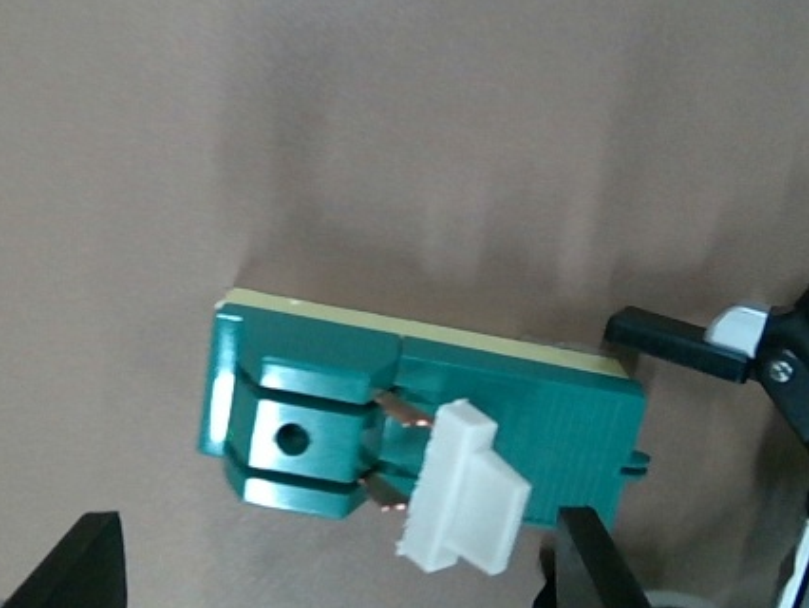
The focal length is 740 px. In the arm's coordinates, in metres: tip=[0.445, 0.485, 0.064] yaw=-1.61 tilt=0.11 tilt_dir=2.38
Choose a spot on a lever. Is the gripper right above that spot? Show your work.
Lever: at (462, 513)
Spot straight below the gripper: (350, 482)
Gap right in the picture ~ 0.027 m
Gap up in the picture ~ 0.002 m
Picture right, in the arm's axes = (cos(yaw), sin(yaw)) = (cos(-1.61), sin(-1.61)) = (-0.039, -0.999)
Picture up, in the arm's axes = (-sin(yaw), cos(yaw)) = (0.999, -0.039)
Move = gap right * picture right + gap up * picture up = 0.027 * (-0.039, -0.999) + 0.002 * (0.999, -0.039) = (0.001, -0.027) m
Target = tip + move = (0.445, 0.485) + (0.001, -0.027) = (0.446, 0.458) m
Length of the move = sqrt(0.001**2 + (-0.027)**2) = 0.027 m
Lined up (within 0.02 m)? 0.027 >= 0.02, so no
